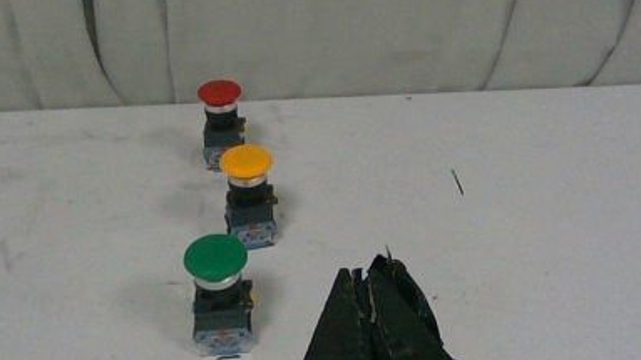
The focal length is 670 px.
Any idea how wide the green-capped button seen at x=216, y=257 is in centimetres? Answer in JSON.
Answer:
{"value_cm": 3.7}
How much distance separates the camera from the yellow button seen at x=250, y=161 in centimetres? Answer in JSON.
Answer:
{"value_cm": 48.3}
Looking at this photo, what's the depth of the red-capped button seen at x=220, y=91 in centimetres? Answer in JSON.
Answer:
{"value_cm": 58.3}
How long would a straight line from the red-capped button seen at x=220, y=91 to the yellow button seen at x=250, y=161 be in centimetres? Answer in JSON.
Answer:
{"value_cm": 12.0}
